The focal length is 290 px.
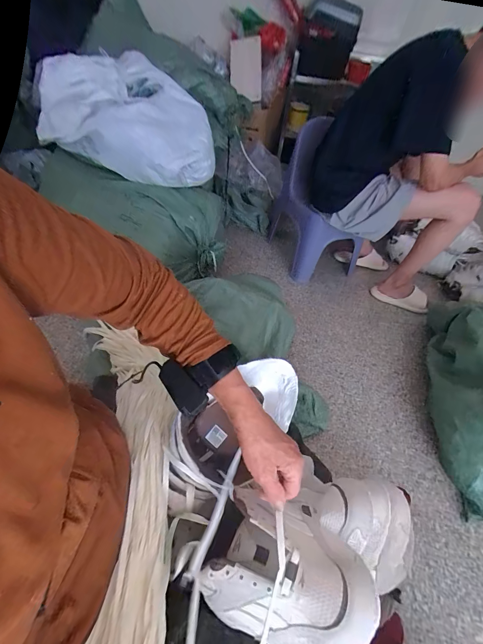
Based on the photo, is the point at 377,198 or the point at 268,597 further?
the point at 377,198

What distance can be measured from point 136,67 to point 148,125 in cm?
25.4

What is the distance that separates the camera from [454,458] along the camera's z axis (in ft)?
2.739

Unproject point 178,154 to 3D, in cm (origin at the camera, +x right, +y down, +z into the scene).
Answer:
(-24.3, -64.0, 111.0)

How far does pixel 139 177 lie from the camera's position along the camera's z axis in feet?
3.581

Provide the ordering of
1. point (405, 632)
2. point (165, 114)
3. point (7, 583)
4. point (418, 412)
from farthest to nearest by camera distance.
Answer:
point (165, 114) → point (418, 412) → point (405, 632) → point (7, 583)

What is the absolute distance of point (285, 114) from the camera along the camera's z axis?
1848 mm

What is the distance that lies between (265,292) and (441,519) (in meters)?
0.823

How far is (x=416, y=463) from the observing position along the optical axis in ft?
2.896

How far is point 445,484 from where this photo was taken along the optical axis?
33.20 inches

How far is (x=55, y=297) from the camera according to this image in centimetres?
27.4

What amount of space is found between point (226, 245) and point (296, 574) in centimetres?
105.7

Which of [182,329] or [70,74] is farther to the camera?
[70,74]

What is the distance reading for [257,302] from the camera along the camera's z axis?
36.56 inches

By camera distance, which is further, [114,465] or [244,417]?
[114,465]

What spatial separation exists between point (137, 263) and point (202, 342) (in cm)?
11.9

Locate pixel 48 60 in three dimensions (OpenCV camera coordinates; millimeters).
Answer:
(-680, -921, 1023)

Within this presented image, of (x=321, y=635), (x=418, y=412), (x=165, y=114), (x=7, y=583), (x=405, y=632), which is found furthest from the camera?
(x=165, y=114)

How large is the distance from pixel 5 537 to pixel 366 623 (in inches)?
13.29

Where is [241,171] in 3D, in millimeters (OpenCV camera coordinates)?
(-1, -885, 1705)

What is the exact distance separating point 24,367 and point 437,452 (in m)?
1.102

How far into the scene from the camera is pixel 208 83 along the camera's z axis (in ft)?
4.946

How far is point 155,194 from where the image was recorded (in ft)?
3.557
